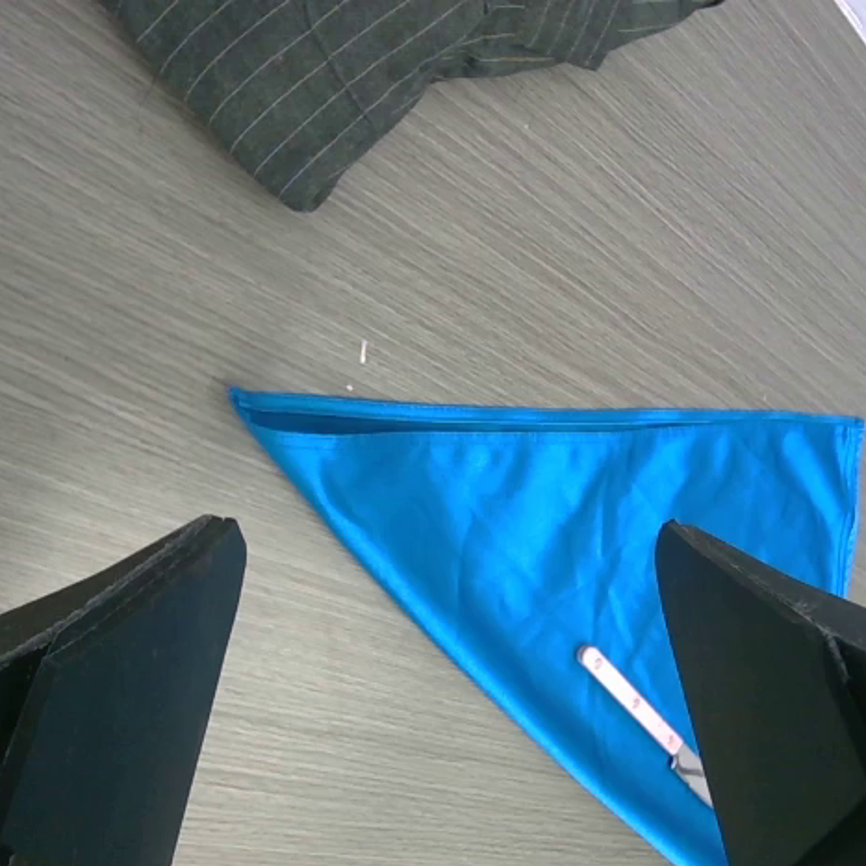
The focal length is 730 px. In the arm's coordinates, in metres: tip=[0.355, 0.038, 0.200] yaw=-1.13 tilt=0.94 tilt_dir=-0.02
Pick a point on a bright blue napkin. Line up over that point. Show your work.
Bright blue napkin: at (509, 523)
Spot straight below the gripper: (222, 467)
Gap right in the picture ≈ 0.148 m
Gap up in the picture ≈ -0.036 m
Picture right, in the arm's axes = (cos(yaw), sin(yaw)) = (cos(-1.13), sin(-1.13)) = (0.427, -0.904)
Picture up, in the arm's axes = (-sin(yaw), cos(yaw)) = (0.904, 0.427)
Move = gap right · picture right + gap up · picture up = 0.148 · (0.427, -0.904) + (-0.036) · (0.904, 0.427) = (0.031, -0.149) m
Target = tip + move = (0.355, 0.038) + (0.031, -0.149) = (0.386, -0.111) m
Length of the move = √(0.031² + (-0.149)²) = 0.152 m
Lined up before the move (within 0.02 m)? 0.152 ≥ 0.02, so no
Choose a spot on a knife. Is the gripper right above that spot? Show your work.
Knife: at (681, 761)
Spot straight below the gripper: (222, 467)
Gap right in the picture ≈ 0.288 m
Gap up in the picture ≈ -0.205 m
Picture right, in the arm's axes = (cos(yaw), sin(yaw)) = (cos(-1.13), sin(-1.13)) = (0.427, -0.904)
Picture up, in the arm's axes = (-sin(yaw), cos(yaw)) = (0.904, 0.427)
Move = gap right · picture right + gap up · picture up = 0.288 · (0.427, -0.904) + (-0.205) · (0.904, 0.427) = (-0.062, -0.348) m
Target = tip + move = (0.355, 0.038) + (-0.062, -0.348) = (0.293, -0.310) m
Length of the move = √((-0.062)² + (-0.348)²) = 0.353 m
Lined up (within 0.02 m)? 0.353 ≥ 0.02, so no
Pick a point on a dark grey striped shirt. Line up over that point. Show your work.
Dark grey striped shirt: at (299, 84)
Spot straight below the gripper: (222, 467)
Gap right in the picture ≈ 0.019 m
Gap up in the picture ≈ 0.147 m
Picture right, in the arm's axes = (cos(yaw), sin(yaw)) = (cos(-1.13), sin(-1.13)) = (0.427, -0.904)
Picture up, in the arm's axes = (-sin(yaw), cos(yaw)) = (0.904, 0.427)
Move = gap right · picture right + gap up · picture up = 0.019 · (0.427, -0.904) + 0.147 · (0.904, 0.427) = (0.141, 0.046) m
Target = tip + move = (0.355, 0.038) + (0.141, 0.046) = (0.496, 0.084) m
Length of the move = √(0.141² + 0.046²) = 0.148 m
Lined up before the move (within 0.02 m)? 0.148 ≥ 0.02, so no
